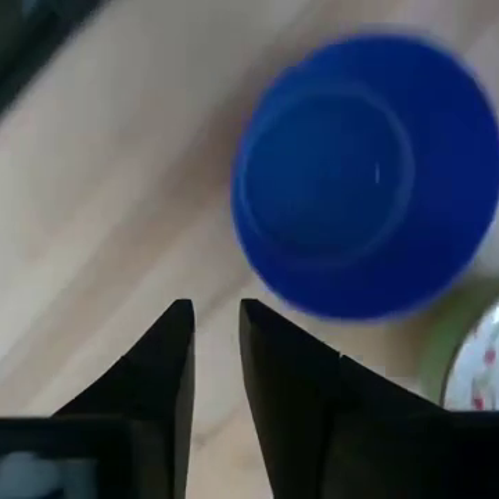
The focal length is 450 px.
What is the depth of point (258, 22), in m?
0.207
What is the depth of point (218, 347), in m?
0.239
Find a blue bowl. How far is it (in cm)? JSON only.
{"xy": [369, 179], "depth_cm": 22.9}
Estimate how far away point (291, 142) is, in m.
0.220
